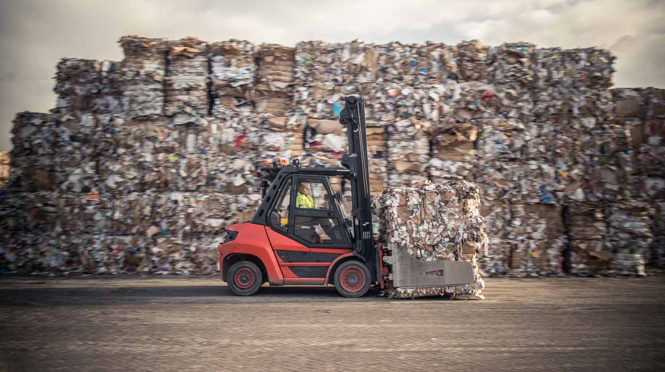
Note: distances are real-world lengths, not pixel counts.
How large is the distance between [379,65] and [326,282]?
5.33 metres

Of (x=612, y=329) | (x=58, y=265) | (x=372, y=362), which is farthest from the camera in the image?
(x=58, y=265)

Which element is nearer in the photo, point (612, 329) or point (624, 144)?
point (612, 329)

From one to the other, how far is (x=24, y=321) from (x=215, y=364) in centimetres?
287

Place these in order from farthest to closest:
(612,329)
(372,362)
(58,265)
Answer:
(58,265) → (612,329) → (372,362)

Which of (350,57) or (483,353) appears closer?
(483,353)

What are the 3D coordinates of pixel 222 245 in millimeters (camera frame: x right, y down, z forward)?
(-1620, 875, 6320)

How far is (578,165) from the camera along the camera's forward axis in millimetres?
8766

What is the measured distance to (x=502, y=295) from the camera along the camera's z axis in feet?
20.7

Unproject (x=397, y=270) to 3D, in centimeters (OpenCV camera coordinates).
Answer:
(89, 116, 591)

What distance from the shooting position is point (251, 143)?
915 cm

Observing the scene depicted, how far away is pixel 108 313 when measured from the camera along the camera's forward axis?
508 cm

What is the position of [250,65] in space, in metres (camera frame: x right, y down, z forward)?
(-1.78, -2.60, 9.31)

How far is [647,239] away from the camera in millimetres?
8359

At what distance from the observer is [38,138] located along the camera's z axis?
9023 millimetres

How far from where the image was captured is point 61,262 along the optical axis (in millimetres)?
8719

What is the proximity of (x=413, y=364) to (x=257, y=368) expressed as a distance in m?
1.19

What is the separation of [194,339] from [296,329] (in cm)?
98

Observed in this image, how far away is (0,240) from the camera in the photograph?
874 centimetres

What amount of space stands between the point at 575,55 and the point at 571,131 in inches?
66.8

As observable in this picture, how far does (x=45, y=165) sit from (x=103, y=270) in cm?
255

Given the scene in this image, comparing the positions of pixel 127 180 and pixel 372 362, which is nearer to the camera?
pixel 372 362

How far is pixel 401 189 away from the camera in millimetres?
6230
